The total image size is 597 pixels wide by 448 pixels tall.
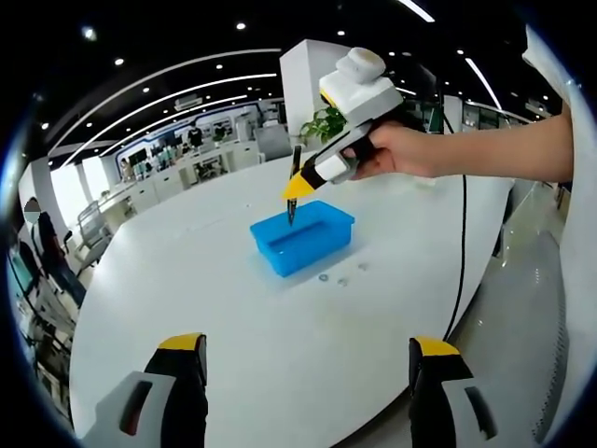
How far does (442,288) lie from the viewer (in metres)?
0.26

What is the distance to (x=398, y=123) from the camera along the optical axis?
17.6 centimetres

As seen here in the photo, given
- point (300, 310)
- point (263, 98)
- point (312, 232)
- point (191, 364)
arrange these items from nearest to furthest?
point (191, 364)
point (300, 310)
point (312, 232)
point (263, 98)

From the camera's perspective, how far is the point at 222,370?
0.650 ft

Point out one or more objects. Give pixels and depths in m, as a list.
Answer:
- tweezers (290,211): 0.270 m

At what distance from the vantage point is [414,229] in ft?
1.31

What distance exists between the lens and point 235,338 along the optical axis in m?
0.24

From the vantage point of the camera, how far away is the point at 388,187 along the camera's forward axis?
0.60 metres

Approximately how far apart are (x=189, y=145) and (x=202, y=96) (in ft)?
4.42

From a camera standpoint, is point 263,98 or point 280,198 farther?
point 263,98

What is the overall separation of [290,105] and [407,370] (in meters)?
3.50

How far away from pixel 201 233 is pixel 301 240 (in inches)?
11.59

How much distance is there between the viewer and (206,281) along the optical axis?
33.5 centimetres

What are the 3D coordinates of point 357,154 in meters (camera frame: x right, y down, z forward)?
(0.052, -0.092, 0.190)

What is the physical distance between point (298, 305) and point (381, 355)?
136 mm

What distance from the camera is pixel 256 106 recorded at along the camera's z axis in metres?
4.34

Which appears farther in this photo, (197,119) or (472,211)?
(197,119)

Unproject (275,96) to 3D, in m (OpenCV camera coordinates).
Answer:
(-0.925, -3.994, 4.330)
